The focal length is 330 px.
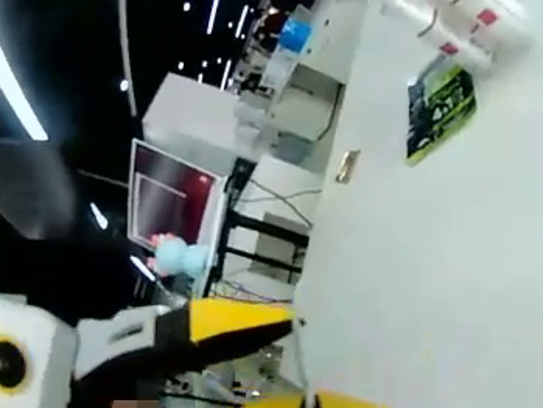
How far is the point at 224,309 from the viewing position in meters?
0.131

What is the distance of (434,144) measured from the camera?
311mm

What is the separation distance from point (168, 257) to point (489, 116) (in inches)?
20.46

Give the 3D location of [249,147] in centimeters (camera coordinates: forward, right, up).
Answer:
(460.9, -31.5, 81.4)

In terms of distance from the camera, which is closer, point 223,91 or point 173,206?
point 173,206

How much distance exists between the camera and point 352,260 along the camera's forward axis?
1.342 feet

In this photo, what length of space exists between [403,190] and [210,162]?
4757 millimetres

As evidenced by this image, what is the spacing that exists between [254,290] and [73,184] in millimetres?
1363

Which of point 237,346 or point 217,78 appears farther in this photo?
point 217,78

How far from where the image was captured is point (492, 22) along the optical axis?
196mm

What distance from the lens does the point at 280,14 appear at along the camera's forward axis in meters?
4.246

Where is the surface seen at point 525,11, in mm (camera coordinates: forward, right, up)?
(204, 235, 204)

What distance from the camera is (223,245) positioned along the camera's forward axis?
0.643m

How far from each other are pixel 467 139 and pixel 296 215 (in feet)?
6.167

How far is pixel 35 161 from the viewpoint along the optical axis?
546 mm

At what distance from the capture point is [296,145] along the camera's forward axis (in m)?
4.372

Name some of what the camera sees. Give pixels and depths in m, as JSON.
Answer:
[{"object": "packet", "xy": [439, 103], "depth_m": 0.320}]

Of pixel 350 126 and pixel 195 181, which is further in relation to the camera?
pixel 195 181
